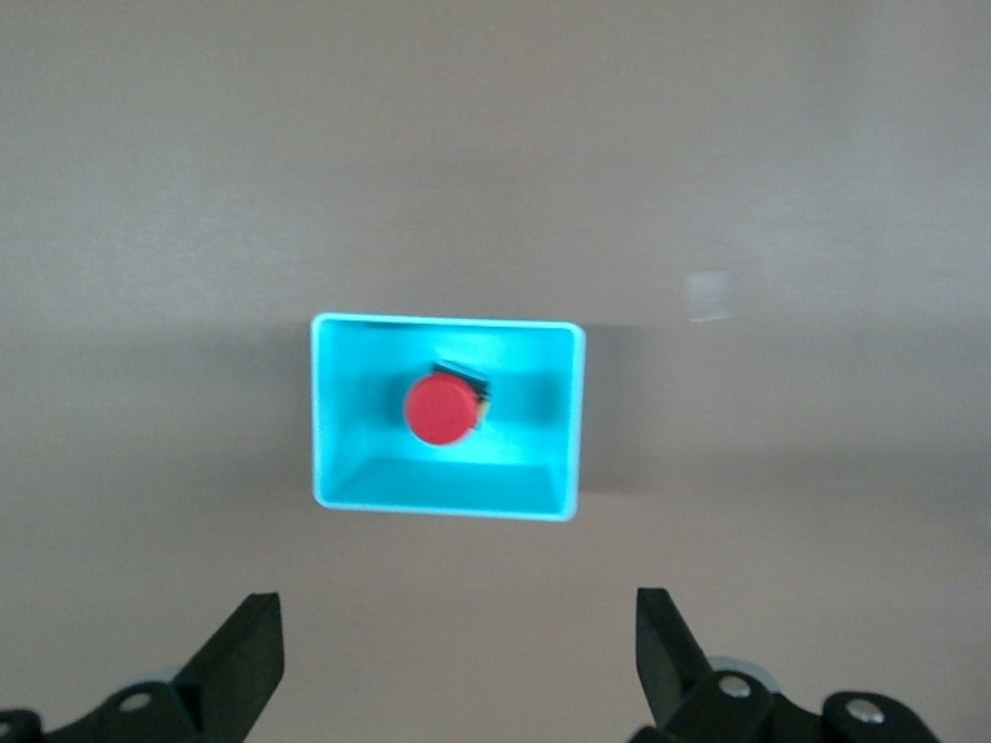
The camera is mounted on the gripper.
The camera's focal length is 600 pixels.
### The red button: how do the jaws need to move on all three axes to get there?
2.0 cm to the left, 3.7 cm up and 15.3 cm forward

